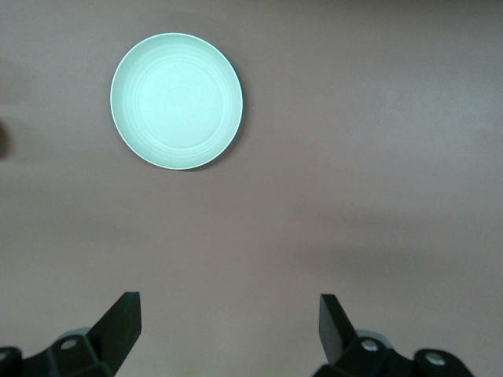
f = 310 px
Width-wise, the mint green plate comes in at two hundred twenty-five millimetres.
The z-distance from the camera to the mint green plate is five hundred twenty-seven millimetres.
